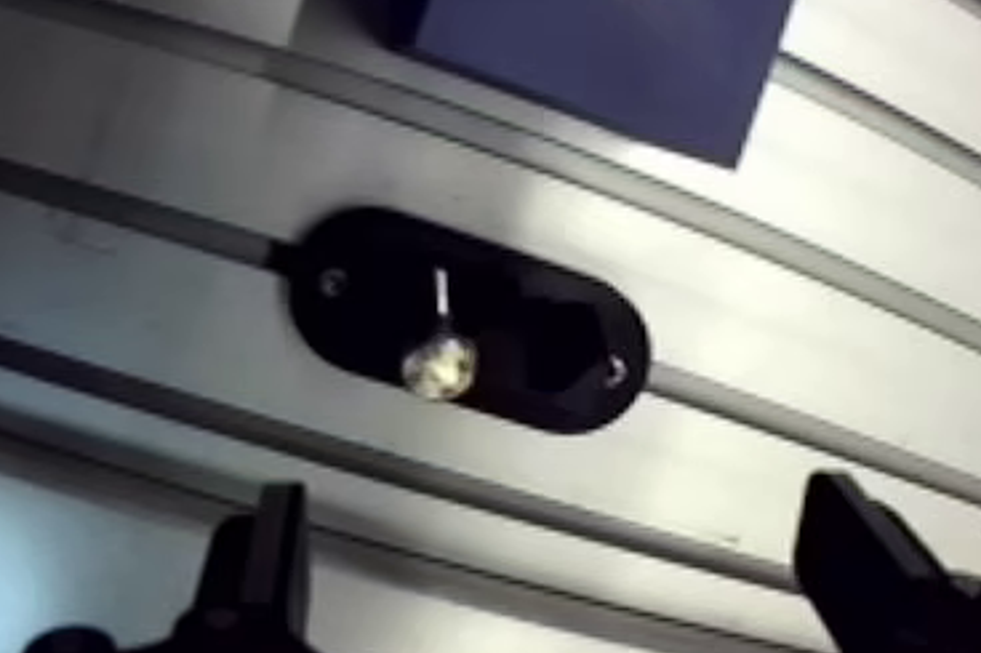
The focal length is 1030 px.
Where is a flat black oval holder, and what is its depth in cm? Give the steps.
Position in the image: (547, 318)
Opposite edges: (271, 257), (645, 382)
Size in pixels = √((645 - 271)² + (382 - 257)²) = 394 px
Physical size ≈ 11.2 cm
Depth = focal length · physical size / size in pixels = 1030 · 11.2 / 394 = 29.3 cm
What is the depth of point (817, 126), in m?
0.28
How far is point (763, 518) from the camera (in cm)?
31.3
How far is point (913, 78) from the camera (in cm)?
27.0
